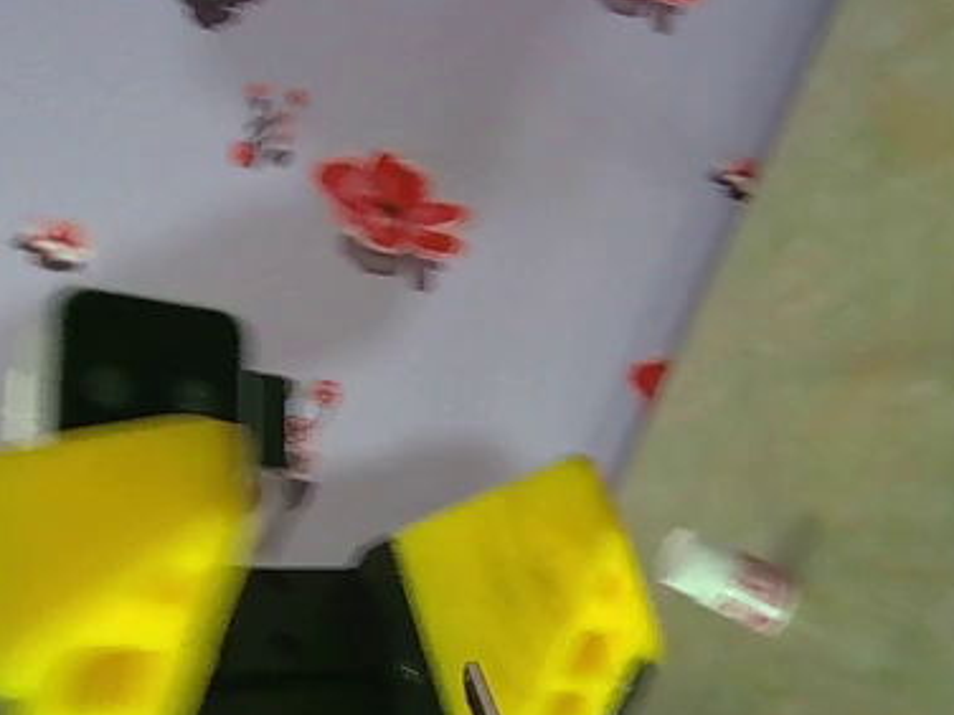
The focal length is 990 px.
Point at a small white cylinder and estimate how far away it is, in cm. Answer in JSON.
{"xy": [742, 586], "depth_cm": 40.5}
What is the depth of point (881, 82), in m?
0.573
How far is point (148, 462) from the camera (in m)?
0.116
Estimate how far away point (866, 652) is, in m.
0.354
